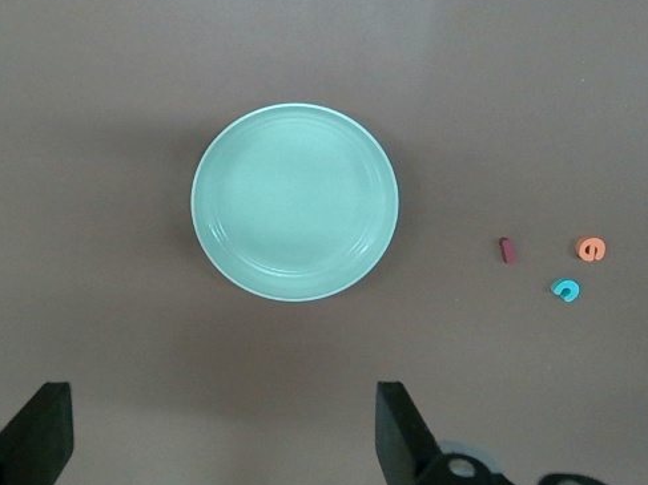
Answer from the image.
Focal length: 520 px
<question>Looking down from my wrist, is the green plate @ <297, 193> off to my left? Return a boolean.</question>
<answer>False</answer>
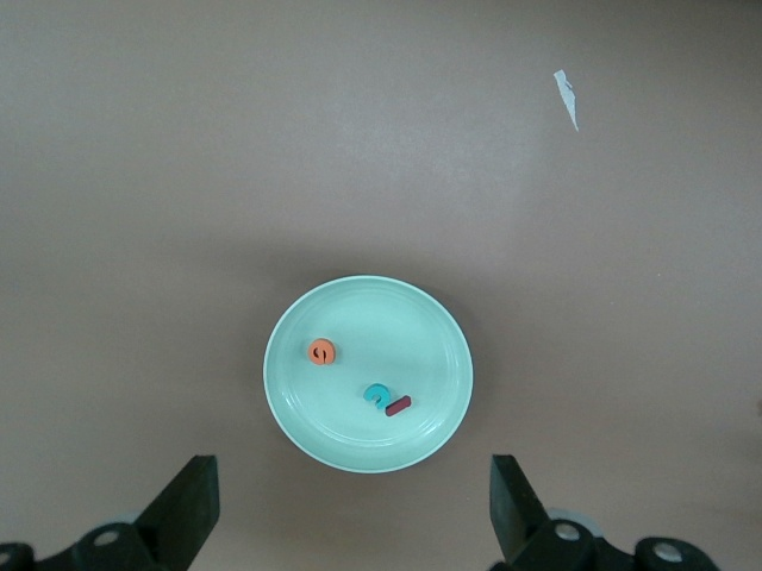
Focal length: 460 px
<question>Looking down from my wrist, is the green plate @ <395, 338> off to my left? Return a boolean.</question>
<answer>False</answer>
